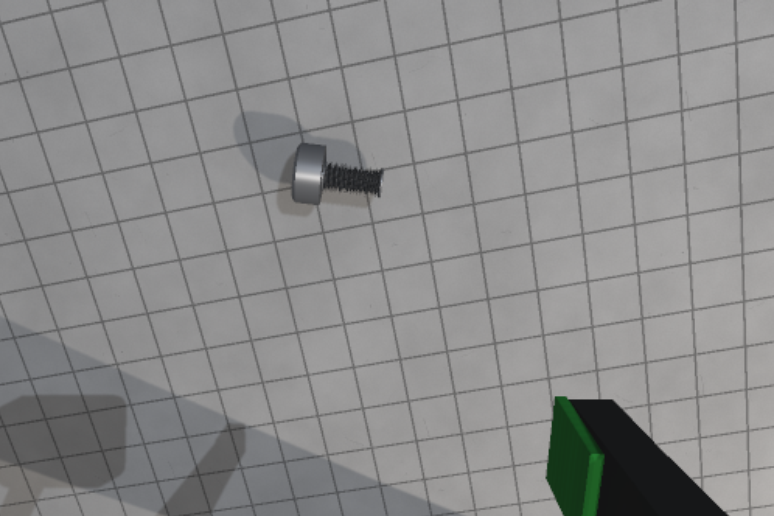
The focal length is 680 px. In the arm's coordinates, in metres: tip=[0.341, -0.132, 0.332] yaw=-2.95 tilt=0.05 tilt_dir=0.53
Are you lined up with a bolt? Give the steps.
Bolt: at (319, 176)
Where the gripper would land: (334, 176)
Error right in the picture ≈ -0.007 m
Error up in the picture ≈ 0.001 m
Picture right, in the arm's axes = (cos(yaw), sin(yaw)) = (cos(-2.95), sin(-2.95)) = (-0.982, -0.190)
Picture up, in the arm's axes = (-sin(yaw), cos(yaw)) = (0.190, -0.982)
Move = error right × picture right + error up × picture up = -0.007 × (-0.982, -0.190) + 0.001 × (0.190, -0.982) = (0.007, 0.000) m
Goal = tip + move = (0.341, -0.132) + (0.007, 0.000) = (0.348, -0.132) m
Distance to move = √(0.007² + 0.000²) = 0.007 m
Lined up (within 0.02 m)? 0.007 < 0.02, so yes
